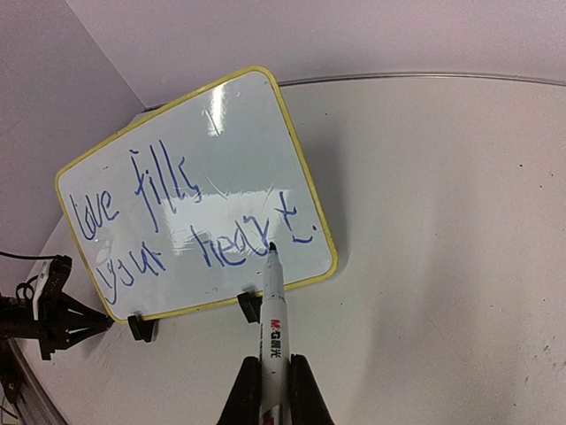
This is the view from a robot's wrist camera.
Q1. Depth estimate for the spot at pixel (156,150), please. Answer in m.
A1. 0.283 m.

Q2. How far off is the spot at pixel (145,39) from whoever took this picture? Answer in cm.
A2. 64.5 cm.

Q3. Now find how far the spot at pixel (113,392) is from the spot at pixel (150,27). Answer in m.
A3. 0.754 m.

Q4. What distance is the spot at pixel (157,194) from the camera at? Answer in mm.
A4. 293 mm.

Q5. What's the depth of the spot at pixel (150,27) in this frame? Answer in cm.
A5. 60.8 cm.

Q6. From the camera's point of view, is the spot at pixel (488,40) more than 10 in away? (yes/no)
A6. Yes.

